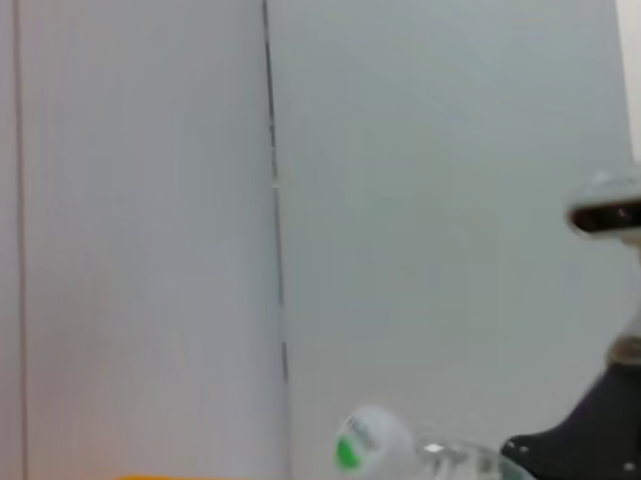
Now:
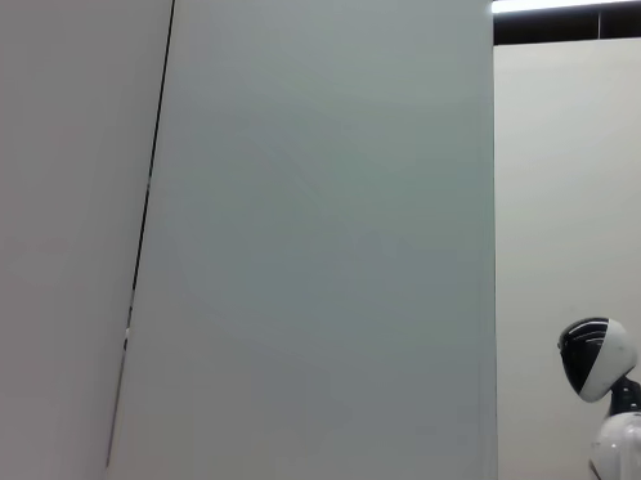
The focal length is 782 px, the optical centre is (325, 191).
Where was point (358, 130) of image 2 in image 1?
out of view
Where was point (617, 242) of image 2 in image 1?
out of view
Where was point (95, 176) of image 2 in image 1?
[213, 33]
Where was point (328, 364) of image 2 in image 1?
[459, 173]
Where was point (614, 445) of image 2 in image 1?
out of view
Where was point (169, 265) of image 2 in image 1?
[296, 106]
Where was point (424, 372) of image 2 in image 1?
[553, 167]
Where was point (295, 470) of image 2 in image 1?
[442, 270]
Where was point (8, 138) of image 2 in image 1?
[129, 10]
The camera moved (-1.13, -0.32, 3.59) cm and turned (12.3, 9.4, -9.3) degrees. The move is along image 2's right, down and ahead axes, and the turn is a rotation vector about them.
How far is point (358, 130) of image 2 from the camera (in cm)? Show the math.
In image 1: out of view, so can't triangulate
Estimated depth ~ 87.1 cm
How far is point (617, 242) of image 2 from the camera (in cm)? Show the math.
In image 1: out of view, so can't triangulate
Estimated depth ~ 257.5 cm
